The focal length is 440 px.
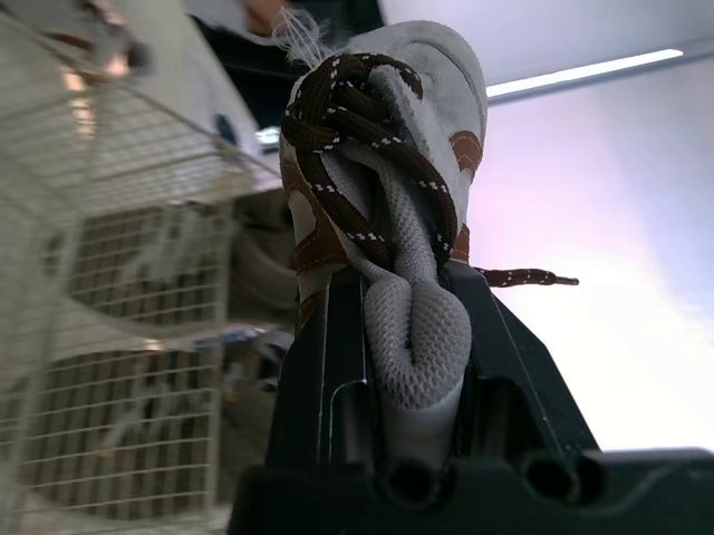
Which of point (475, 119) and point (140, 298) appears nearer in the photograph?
point (475, 119)

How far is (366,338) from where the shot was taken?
68 millimetres

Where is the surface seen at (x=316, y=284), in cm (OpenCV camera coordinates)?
(-0.9, 0.4, 8.9)

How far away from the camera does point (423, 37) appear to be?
119 millimetres

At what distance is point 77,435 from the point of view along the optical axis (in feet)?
0.77

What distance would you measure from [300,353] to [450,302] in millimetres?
24

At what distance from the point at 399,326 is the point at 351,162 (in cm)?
3.7

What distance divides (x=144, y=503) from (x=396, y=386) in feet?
0.70

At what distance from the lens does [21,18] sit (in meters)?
0.36

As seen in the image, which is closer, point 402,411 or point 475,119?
point 402,411

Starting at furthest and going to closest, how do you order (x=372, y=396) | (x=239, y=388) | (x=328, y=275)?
(x=239, y=388) → (x=328, y=275) → (x=372, y=396)

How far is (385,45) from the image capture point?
0.12 m

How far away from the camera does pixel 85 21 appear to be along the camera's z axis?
378mm

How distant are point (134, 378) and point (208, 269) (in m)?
0.08

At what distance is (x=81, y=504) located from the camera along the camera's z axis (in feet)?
0.72

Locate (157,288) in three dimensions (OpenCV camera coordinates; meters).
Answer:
(-0.127, 0.015, 0.276)

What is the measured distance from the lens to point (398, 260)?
80 millimetres

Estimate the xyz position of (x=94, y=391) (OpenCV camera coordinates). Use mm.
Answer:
(-154, 74, 251)

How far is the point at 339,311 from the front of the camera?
0.07 meters

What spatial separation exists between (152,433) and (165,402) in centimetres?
1.6

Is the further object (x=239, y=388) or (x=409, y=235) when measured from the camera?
(x=239, y=388)

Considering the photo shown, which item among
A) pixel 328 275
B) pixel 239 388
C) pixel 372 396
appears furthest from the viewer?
pixel 239 388
